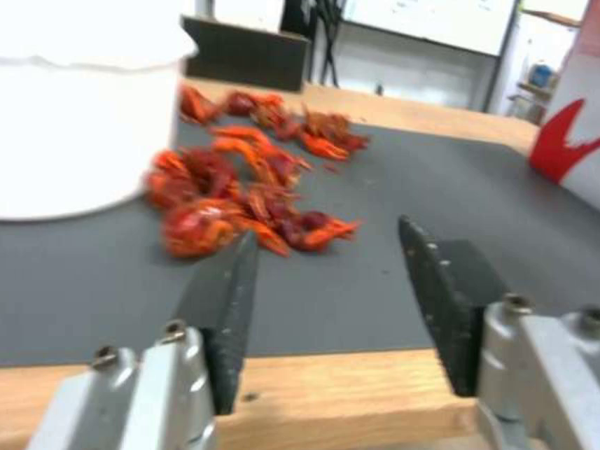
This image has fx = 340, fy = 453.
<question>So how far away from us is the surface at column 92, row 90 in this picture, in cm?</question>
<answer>Its depth is about 25 cm.</answer>
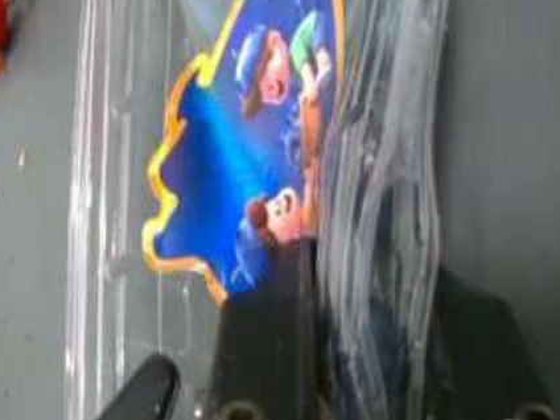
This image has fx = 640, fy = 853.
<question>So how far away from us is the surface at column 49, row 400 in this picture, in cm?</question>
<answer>Its depth is about 23 cm.</answer>
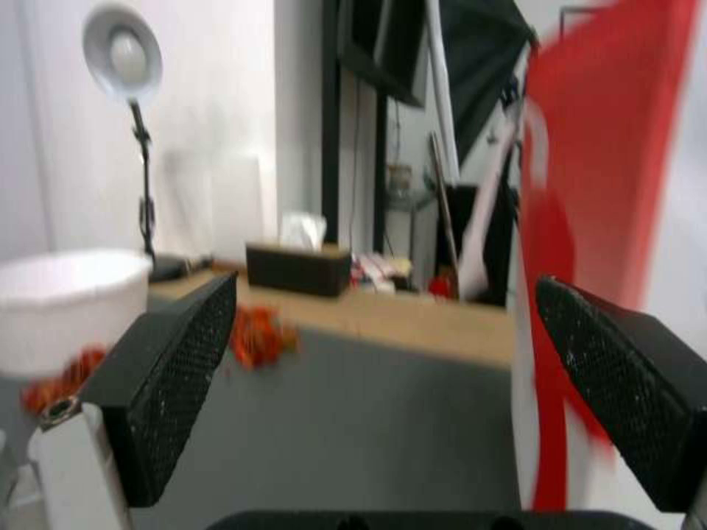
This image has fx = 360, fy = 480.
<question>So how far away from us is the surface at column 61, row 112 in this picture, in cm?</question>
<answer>Its depth is about 115 cm.</answer>
